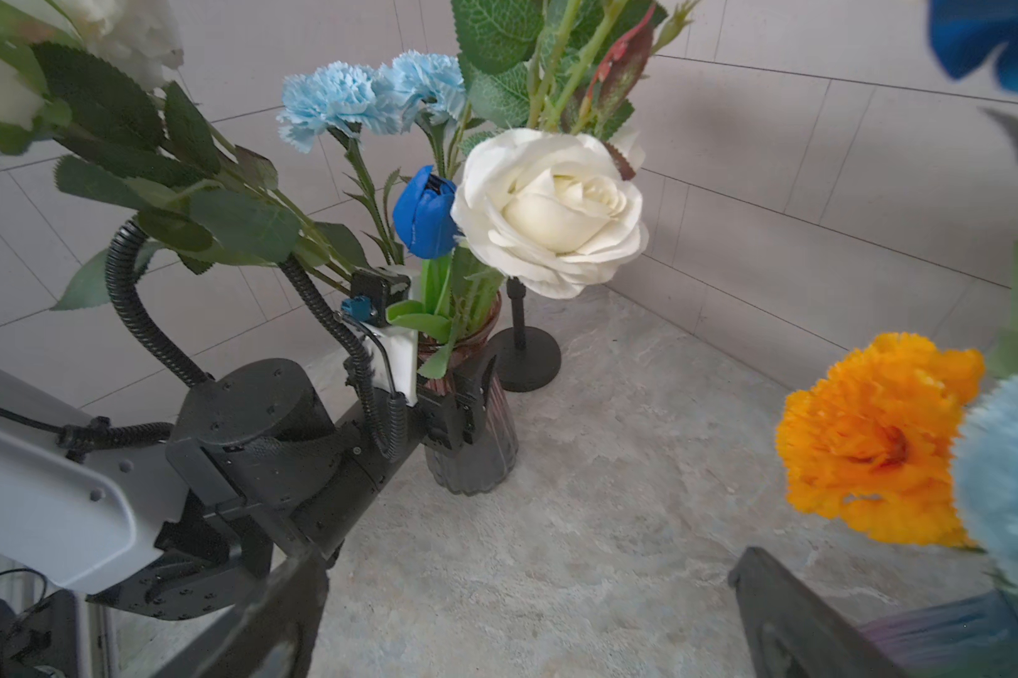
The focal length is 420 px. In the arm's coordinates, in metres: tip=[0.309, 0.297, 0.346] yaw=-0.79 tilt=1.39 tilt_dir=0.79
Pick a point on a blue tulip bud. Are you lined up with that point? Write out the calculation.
Blue tulip bud: at (424, 211)
Going straight down, the gripper lands: below the image
Error right in the image ~ -0.052 m
Error up in the image ~ 0.145 m
Image right, in the arm's axes = (cos(yaw), sin(yaw)) = (cos(-0.79), sin(-0.79)) = (0.704, -0.710)
Image up, in the arm's axes = (-sin(yaw), cos(yaw)) = (0.710, 0.704)
Move = error right * image right + error up * image up = -0.052 * (0.704, -0.710) + 0.145 * (0.710, 0.704) = (0.066, 0.139) m
Target = tip + move = (0.309, 0.297) + (0.066, 0.139) = (0.375, 0.436) m
Length of the move = sqrt(0.066**2 + 0.139**2) = 0.154 m
Lined up (within 0.02 m)? 0.154 >= 0.02, so no
